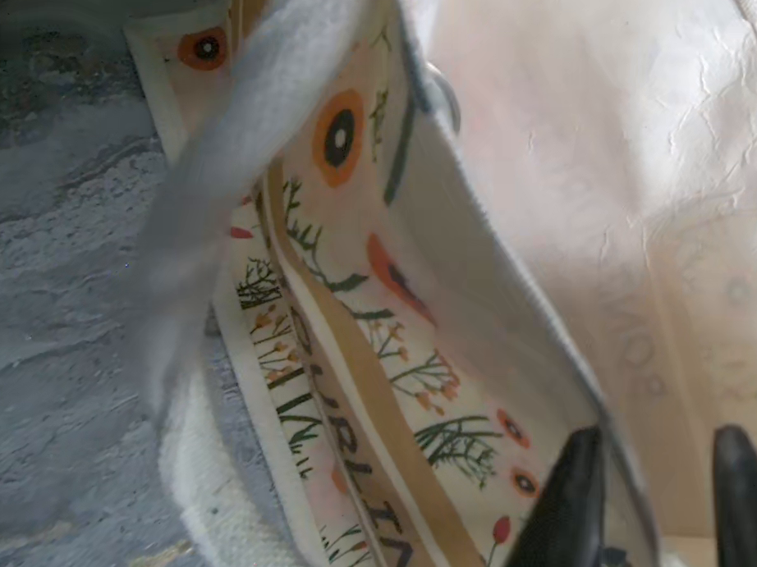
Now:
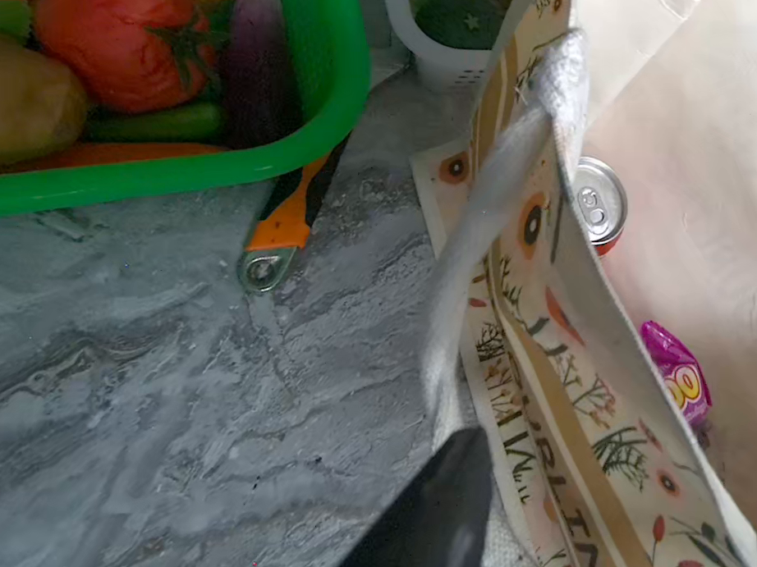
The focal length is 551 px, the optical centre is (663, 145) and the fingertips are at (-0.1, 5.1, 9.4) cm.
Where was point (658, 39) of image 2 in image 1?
out of view
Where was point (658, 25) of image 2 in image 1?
out of view
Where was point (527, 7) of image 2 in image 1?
out of view
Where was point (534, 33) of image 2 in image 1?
out of view
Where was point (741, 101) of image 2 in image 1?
[617, 6]
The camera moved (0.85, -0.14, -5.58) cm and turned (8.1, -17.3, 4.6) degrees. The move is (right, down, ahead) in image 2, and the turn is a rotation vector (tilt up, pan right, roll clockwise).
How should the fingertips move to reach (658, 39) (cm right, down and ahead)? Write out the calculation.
Same point in image 1: out of view, so can't triangulate
Depth ≈ 26.9 cm
Right of the camera ≈ -0.2 cm
Down from the camera ≈ -4.8 cm
Offset = (right, down, depth) - fingertips = (-0.2, -4.8, 26.9) - (-0.1, 5.1, 9.4) = (-0.1, -9.9, 17.5) cm
Between the fingers? no
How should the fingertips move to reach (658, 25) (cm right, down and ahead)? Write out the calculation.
Same point in image 1: out of view, so can't triangulate
Depth ≈ 26.1 cm
Right of the camera ≈ -0.2 cm
Down from the camera ≈ -5.3 cm
Offset = (right, down, depth) - fingertips = (-0.2, -5.3, 26.1) - (-0.1, 5.1, 9.4) = (-0.1, -10.4, 16.7) cm
Between the fingers? no
